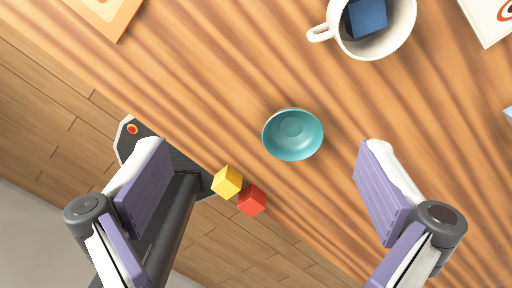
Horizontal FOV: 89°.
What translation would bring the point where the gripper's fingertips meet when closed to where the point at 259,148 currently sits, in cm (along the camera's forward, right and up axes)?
(44.6, 0.5, -0.4)

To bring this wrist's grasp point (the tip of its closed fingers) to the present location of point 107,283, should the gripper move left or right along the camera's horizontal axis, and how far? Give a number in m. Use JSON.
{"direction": "left", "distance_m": 0.047}

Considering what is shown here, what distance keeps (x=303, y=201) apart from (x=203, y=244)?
153.9 centimetres

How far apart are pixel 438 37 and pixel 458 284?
79.9 centimetres

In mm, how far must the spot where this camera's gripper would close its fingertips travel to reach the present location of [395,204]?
65

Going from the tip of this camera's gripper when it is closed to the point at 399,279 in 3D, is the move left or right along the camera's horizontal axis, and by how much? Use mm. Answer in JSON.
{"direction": "right", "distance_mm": 35}

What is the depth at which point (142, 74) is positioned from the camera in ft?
1.657

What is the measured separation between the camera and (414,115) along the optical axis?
515 mm

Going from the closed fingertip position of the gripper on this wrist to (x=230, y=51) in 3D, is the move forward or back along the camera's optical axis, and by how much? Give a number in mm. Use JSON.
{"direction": "forward", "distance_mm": 334}

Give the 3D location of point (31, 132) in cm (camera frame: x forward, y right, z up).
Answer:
(150.0, -129.2, 6.6)

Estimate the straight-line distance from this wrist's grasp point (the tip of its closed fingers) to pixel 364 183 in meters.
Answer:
0.051

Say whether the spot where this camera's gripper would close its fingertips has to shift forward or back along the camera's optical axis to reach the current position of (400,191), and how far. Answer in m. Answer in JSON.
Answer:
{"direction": "back", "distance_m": 0.039}

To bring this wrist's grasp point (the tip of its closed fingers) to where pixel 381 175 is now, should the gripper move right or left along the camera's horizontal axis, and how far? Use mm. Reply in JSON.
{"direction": "right", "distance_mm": 48}

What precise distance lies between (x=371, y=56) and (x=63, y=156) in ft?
5.954

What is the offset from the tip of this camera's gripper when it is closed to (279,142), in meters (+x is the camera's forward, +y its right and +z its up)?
(0.417, 0.047, 0.010)

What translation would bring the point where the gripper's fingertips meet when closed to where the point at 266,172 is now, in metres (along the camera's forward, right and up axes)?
(0.483, 0.022, -0.061)

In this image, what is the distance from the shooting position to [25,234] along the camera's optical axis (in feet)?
5.372

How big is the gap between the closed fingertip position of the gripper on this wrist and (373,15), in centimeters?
34.7

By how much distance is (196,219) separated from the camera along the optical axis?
182.3cm

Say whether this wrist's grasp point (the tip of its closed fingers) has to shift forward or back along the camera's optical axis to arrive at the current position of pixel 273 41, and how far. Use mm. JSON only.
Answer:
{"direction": "forward", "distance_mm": 320}
